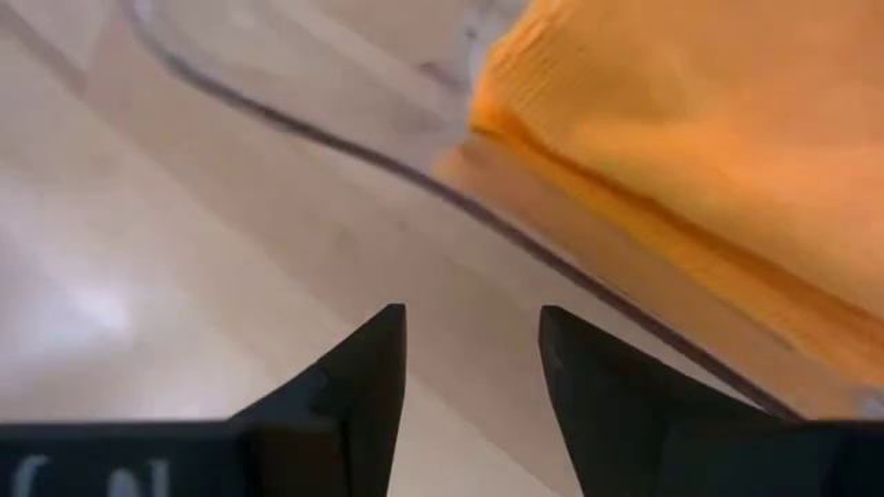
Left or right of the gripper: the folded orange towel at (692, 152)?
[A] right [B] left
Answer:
[A] right
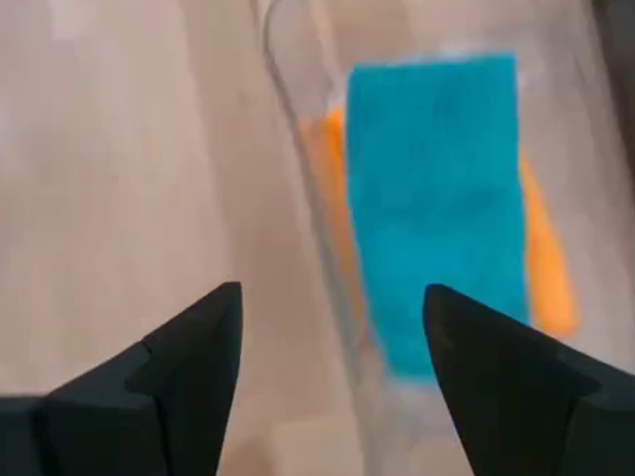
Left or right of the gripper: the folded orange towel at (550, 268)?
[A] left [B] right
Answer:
[B] right
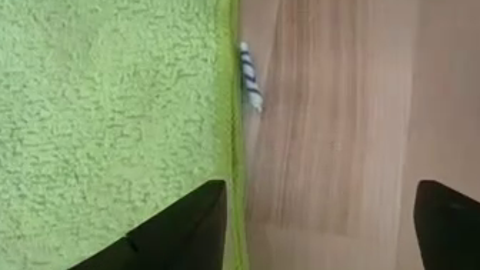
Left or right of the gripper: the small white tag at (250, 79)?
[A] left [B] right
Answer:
[A] left
